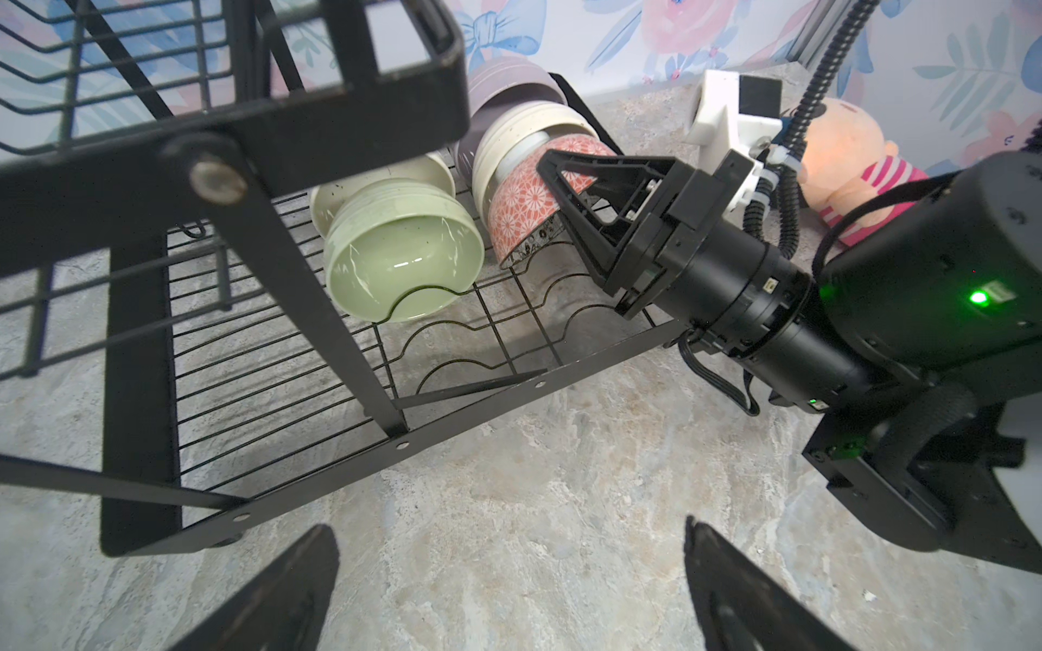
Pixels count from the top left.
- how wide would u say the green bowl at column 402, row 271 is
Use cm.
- 10.8 centimetres
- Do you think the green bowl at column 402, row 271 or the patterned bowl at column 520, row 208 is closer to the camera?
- the patterned bowl
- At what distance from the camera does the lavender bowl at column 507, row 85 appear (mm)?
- 286 millimetres
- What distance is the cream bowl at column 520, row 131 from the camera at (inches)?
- 10.3 inches
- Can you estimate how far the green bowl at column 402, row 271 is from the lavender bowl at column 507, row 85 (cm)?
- 16.0 centimetres
